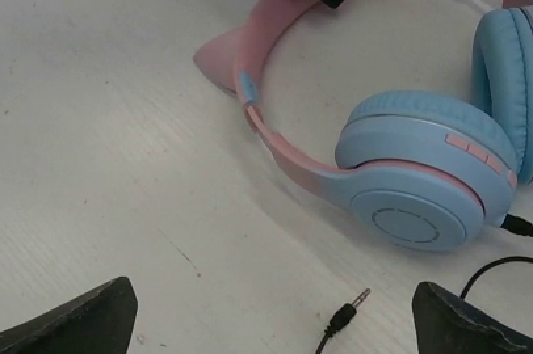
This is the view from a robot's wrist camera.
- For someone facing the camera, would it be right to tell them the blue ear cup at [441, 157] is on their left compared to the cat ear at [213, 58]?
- Yes
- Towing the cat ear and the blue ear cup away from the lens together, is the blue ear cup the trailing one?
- Yes
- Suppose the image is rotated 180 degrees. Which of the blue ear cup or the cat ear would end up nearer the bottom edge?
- The cat ear
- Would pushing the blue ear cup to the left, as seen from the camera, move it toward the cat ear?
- Yes
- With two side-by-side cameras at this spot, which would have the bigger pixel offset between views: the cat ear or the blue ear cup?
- The blue ear cup
